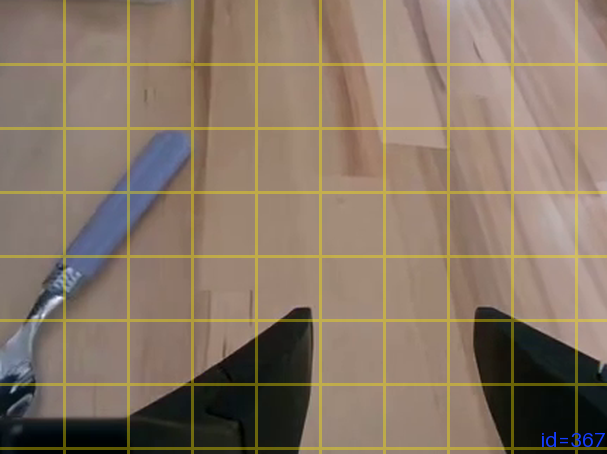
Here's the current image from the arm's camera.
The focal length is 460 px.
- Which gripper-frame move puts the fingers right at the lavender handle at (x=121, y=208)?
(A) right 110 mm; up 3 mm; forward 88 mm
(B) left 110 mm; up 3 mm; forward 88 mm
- (B) left 110 mm; up 3 mm; forward 88 mm
